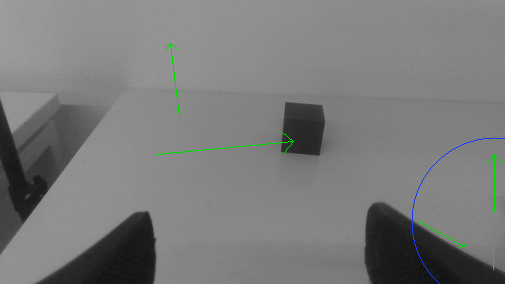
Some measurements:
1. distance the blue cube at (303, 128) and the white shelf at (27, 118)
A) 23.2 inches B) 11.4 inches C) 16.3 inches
C) 16.3 inches
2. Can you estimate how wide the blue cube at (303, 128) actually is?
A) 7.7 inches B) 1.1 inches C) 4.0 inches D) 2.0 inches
D) 2.0 inches
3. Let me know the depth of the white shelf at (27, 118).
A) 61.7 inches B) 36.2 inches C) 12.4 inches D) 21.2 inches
D) 21.2 inches
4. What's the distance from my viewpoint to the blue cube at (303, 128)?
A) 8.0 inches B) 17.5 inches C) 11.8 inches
B) 17.5 inches
